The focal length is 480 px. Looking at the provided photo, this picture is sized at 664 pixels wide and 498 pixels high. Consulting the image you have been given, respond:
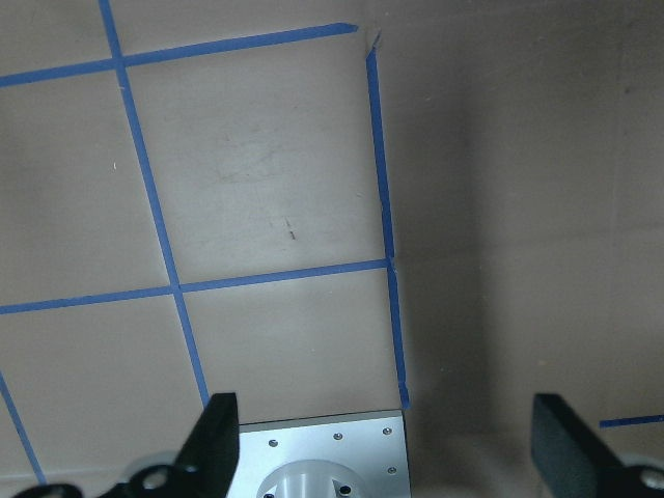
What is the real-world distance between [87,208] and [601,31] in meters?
0.541

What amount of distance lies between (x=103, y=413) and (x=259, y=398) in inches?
7.68

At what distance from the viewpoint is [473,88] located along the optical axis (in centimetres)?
47.0

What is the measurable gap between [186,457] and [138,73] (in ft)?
1.456

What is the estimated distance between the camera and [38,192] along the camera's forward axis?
50.4cm

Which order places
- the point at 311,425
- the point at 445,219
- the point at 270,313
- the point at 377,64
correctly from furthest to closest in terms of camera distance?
1. the point at 311,425
2. the point at 270,313
3. the point at 445,219
4. the point at 377,64

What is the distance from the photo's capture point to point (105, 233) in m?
0.518

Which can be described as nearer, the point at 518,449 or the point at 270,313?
the point at 270,313

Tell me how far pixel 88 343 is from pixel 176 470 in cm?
51.7

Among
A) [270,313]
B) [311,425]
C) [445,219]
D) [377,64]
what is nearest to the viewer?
[377,64]

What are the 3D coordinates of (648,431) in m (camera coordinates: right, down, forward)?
(0.392, 0.225, 0.597)

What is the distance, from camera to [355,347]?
56.2 centimetres

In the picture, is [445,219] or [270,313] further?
[270,313]

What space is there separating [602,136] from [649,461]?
424 mm

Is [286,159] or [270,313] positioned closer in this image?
[286,159]

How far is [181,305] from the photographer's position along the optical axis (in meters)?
0.545

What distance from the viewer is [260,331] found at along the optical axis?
55.6 centimetres

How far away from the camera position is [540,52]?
45.8 cm

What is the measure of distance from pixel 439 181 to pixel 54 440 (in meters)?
0.566

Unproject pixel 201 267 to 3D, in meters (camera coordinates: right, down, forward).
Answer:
(-0.147, 0.018, 0.531)

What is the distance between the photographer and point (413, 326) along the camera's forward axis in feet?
1.816

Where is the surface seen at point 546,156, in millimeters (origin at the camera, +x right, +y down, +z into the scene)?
(215, -96, 490)

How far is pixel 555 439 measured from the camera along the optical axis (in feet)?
0.425
